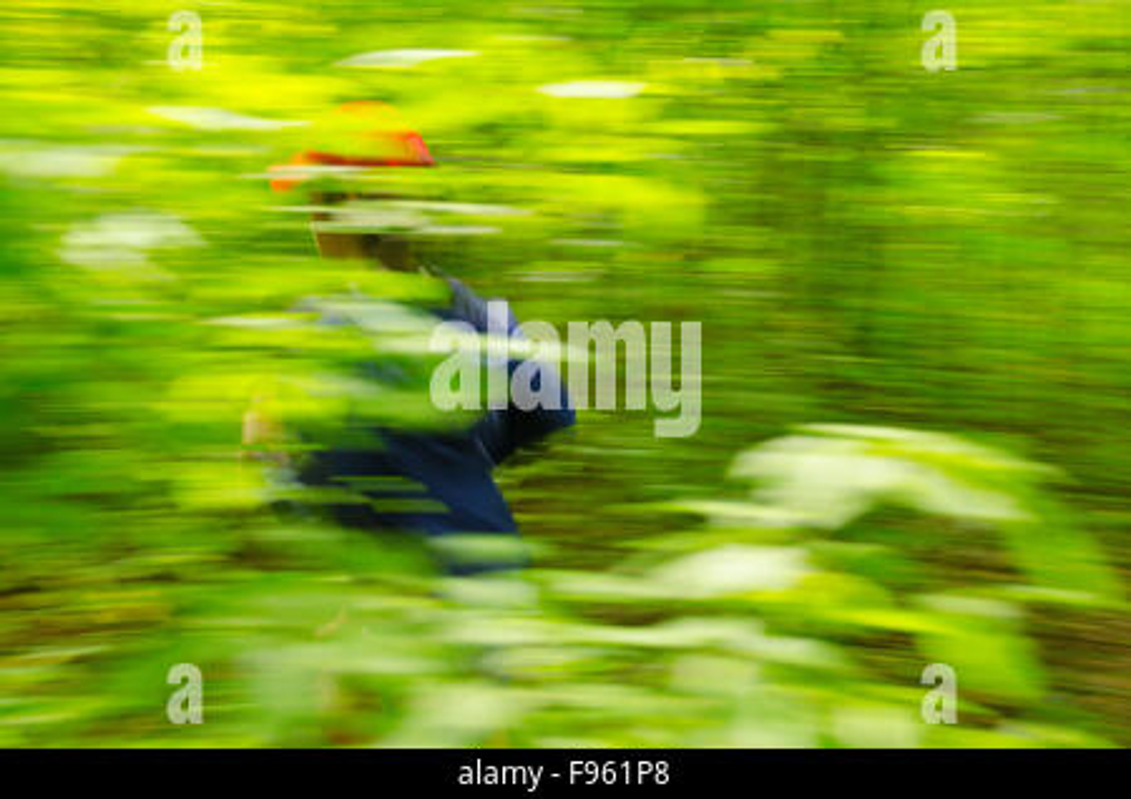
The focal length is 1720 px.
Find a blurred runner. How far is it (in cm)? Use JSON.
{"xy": [410, 456], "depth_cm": 307.4}
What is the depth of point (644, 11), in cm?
403.3
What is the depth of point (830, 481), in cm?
236.1
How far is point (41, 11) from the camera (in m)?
2.94
